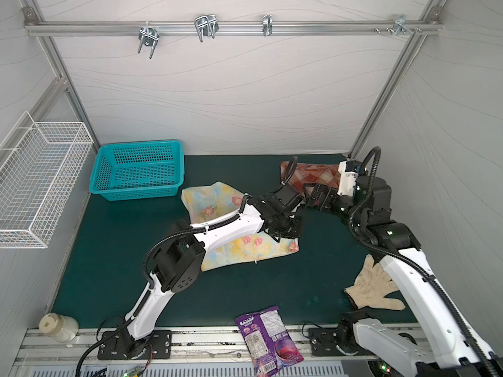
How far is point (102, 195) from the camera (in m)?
1.025
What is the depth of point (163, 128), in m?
1.152
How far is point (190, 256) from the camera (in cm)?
50.4
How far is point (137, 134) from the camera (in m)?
1.173
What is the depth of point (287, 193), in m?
0.694
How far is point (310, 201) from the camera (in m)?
0.683
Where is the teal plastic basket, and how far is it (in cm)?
(152, 170), 118.1 cm
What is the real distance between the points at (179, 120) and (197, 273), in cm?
73.4
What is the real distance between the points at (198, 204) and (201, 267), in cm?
26.8
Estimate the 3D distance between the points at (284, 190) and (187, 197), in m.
0.472
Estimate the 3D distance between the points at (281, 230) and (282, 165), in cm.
49.4
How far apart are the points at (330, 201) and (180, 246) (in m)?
0.387
